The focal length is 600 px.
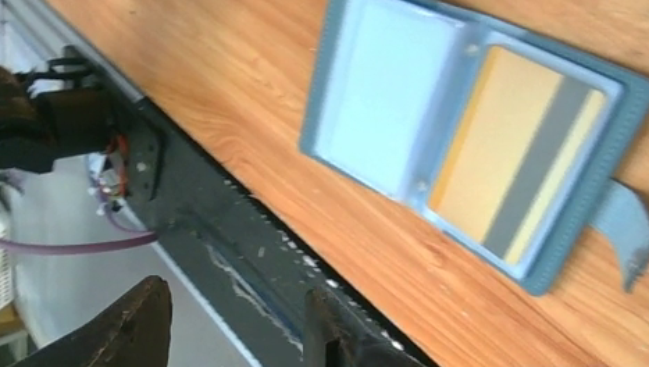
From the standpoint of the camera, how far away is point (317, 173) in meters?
0.38

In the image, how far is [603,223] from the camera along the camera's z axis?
0.26 meters

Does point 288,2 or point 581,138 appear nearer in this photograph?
point 581,138

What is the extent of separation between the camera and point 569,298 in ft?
0.91

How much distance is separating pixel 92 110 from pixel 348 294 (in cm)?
30.4

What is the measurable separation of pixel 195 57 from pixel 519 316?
0.29 metres

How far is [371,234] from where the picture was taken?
0.36 m

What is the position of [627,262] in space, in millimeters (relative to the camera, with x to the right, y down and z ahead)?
(109, 29, 228)

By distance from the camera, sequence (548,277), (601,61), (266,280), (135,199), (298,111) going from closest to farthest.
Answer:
(601,61), (548,277), (298,111), (266,280), (135,199)

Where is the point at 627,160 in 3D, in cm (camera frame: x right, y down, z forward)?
(11.8, -0.9, 24.9)

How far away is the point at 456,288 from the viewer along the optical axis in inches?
12.56

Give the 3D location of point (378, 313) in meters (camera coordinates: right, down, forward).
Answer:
(0.032, 0.080, 0.366)

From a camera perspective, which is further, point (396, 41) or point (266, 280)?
point (266, 280)

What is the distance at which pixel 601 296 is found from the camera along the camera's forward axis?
266 millimetres

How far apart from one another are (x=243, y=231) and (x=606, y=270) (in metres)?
0.26

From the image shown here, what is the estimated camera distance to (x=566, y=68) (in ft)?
0.82

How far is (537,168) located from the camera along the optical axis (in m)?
0.27

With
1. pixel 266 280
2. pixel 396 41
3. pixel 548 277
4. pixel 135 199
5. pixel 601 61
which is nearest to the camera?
pixel 601 61

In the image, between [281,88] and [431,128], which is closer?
[431,128]

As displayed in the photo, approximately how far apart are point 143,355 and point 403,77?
8.34 inches

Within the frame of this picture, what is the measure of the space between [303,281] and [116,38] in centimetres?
29.5

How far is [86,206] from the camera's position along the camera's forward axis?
2.167ft

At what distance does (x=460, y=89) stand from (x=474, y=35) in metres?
0.02
